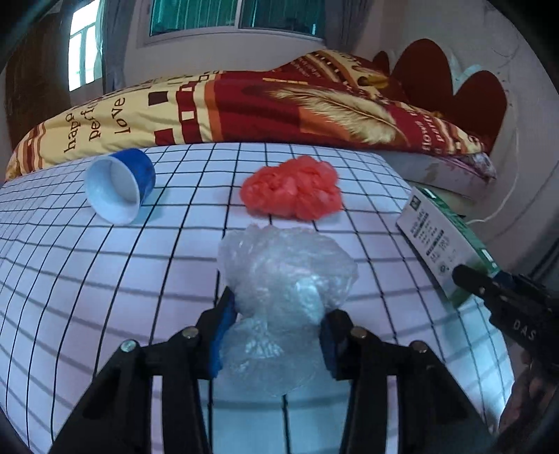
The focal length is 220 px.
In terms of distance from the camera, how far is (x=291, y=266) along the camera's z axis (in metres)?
0.089

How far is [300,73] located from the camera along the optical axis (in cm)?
109.1

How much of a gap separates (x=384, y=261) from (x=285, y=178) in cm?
12.7

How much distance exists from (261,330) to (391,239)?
0.194 m

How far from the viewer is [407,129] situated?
41.3cm

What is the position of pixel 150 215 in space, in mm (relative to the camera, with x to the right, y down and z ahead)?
(-138, -26, 212)

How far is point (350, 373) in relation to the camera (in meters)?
0.063

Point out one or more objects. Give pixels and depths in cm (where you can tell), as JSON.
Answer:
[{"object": "blue paper cup", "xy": [118, 184], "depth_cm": 19.7}, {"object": "crumpled clear plastic bag", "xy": [287, 279]}, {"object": "checked table", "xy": [104, 279], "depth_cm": 14.8}, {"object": "crumpled red plastic bag", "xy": [291, 192], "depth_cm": 19.6}]

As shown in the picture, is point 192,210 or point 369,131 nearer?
point 192,210

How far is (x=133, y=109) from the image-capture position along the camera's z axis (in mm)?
319

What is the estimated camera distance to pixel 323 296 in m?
0.090

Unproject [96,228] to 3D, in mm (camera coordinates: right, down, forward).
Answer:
(-209, -12, 188)

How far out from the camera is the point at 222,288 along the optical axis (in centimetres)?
15.9

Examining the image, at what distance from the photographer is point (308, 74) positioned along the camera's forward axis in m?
1.058

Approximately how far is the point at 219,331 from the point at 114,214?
21.8cm

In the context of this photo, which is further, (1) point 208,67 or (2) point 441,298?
(1) point 208,67

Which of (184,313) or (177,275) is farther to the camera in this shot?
(177,275)

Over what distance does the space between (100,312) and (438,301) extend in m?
0.307
